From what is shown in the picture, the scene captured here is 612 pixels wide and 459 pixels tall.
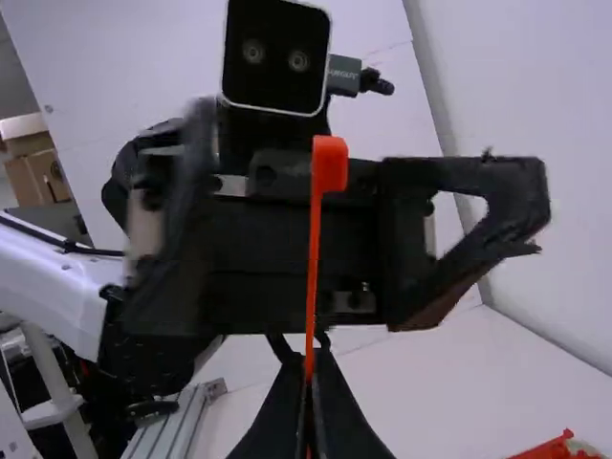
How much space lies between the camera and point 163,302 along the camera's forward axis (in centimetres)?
12.0

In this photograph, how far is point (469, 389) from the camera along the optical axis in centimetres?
59.6

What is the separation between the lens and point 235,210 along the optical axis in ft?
0.469

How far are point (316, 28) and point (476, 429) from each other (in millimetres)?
557

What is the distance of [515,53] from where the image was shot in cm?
54.8

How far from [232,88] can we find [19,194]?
2971 mm

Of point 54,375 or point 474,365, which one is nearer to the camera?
point 474,365

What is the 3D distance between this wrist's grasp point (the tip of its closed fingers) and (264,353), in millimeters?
765

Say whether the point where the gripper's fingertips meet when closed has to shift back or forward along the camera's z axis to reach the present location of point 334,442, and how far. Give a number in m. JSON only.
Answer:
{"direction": "back", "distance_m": 0.040}

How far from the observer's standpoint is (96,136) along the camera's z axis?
0.749 meters

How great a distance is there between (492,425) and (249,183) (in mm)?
540

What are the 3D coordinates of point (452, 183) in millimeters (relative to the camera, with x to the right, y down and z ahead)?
(49, -17, 127)

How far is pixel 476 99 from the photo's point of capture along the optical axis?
2.220ft

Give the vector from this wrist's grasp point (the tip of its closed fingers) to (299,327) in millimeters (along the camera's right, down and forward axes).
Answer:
(-3, -1, 39)

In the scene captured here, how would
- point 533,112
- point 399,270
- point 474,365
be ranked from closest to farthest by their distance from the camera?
point 399,270, point 533,112, point 474,365

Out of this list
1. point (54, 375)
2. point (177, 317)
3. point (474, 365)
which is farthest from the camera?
point (54, 375)

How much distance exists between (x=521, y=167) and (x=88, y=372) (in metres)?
1.926

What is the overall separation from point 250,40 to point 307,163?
5.1 centimetres

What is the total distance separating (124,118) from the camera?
74.8cm

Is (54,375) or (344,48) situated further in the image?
(54,375)

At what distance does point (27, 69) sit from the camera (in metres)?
0.725

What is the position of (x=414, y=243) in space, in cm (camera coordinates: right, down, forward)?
(4.2, 0.4, 14.8)

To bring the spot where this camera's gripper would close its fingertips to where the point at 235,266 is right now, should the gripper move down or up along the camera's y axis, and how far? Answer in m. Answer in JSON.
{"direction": "up", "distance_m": 0.023}

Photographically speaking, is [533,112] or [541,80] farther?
[533,112]

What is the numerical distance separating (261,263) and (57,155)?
0.800 metres

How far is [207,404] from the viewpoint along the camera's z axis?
2.562ft

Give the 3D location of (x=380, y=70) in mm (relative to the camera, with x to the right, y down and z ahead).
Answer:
(151, -339, 773)
